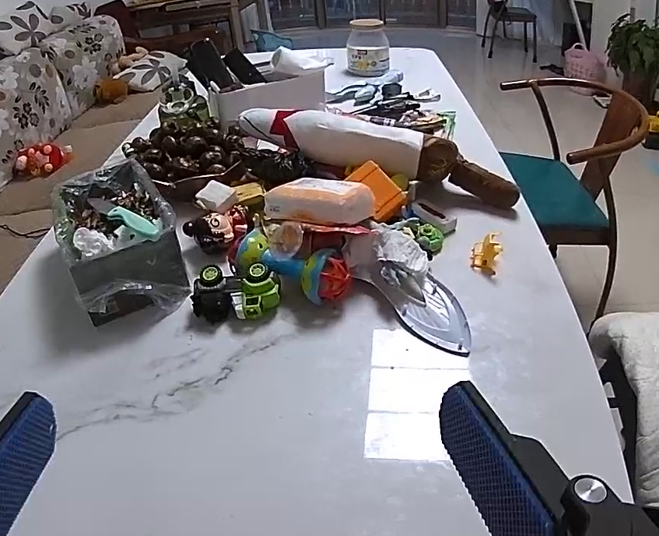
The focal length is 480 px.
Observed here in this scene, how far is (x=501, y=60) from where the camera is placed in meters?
3.860

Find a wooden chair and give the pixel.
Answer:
(577, 180)

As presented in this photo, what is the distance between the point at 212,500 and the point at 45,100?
2.152m

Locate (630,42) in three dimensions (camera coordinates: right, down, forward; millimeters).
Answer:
(2061, -1430, 2444)

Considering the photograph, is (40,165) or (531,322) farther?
(40,165)

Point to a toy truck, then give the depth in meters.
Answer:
(235, 293), 0.538 meters

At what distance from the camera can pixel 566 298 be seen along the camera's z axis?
0.555m

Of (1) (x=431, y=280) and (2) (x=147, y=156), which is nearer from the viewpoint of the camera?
(1) (x=431, y=280)

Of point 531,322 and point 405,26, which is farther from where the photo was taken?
point 405,26

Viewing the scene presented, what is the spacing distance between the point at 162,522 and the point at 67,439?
0.470ft

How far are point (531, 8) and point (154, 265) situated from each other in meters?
4.923

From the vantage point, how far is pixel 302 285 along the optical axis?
59.0cm

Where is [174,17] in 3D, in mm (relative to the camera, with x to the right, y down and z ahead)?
(-1054, -1816, 2981)

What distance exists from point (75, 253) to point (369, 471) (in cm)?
39.9

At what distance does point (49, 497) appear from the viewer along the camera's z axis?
357mm

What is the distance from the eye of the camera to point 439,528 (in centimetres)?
35.2

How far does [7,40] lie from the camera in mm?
1674

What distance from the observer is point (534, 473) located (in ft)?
0.286

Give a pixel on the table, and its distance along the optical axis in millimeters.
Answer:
(243, 421), 439 millimeters

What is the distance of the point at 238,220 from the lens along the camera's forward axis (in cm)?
64.1
